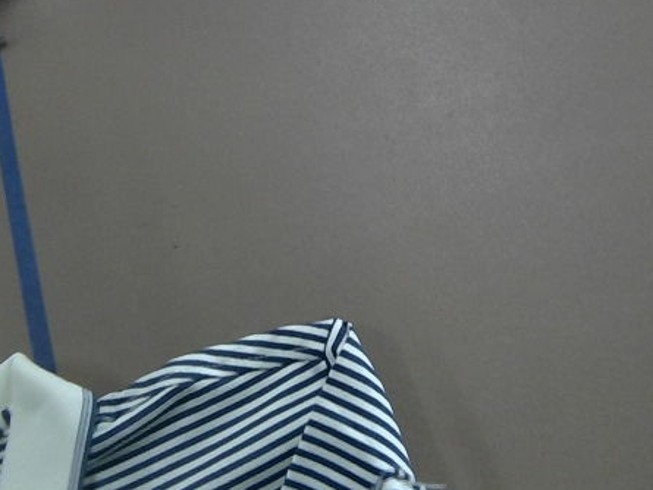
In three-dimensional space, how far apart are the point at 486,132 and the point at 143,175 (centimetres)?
17.5 cm
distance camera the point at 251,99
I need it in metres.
0.355 m
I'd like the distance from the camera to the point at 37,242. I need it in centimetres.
34.6 cm
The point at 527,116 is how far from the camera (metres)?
0.331 m
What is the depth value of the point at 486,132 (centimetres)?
33.2 cm
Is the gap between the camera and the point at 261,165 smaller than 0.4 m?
yes
